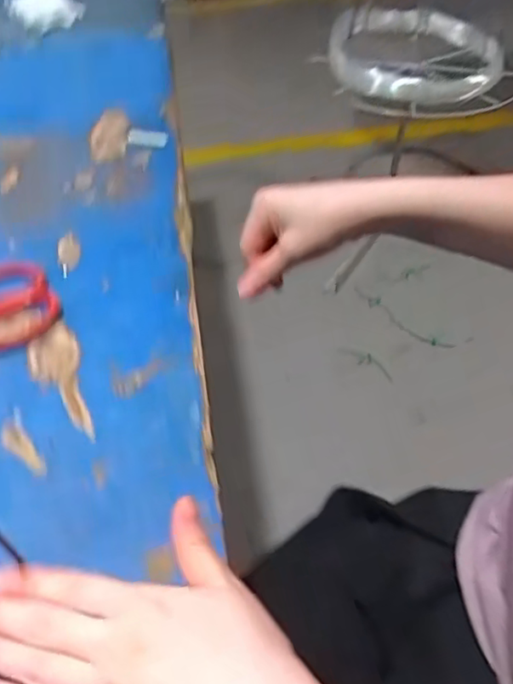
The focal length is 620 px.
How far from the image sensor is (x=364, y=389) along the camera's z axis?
4.367ft

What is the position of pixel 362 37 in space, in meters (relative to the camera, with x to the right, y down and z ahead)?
(0.250, -0.716, 1.474)

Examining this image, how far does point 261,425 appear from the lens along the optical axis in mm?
1289

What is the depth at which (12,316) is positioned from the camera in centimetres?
47.4

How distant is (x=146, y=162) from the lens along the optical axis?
64.4 centimetres

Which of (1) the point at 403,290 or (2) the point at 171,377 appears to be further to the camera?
(1) the point at 403,290

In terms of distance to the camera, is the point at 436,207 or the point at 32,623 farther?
the point at 436,207

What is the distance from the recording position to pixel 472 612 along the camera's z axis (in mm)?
361

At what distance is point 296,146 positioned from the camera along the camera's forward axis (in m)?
1.943

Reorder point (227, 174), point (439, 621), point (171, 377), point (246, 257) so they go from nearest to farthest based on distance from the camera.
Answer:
point (439, 621)
point (171, 377)
point (246, 257)
point (227, 174)

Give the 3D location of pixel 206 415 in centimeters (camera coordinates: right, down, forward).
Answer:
(-3.4, 5.0, 41.5)

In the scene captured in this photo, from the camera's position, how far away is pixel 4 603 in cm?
28.4

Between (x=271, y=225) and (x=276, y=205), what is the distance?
16 millimetres

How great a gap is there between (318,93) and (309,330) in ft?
3.097

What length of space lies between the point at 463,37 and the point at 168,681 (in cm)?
148.5

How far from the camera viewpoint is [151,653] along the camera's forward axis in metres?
0.252

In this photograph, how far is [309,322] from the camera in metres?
1.407

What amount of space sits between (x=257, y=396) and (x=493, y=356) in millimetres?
520

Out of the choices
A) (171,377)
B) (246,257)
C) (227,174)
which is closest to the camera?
(171,377)

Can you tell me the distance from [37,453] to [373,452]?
0.966 m

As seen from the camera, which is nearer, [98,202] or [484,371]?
[98,202]

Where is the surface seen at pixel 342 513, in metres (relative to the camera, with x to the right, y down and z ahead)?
(0.070, 0.139, 0.498)

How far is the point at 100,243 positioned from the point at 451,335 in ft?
3.365
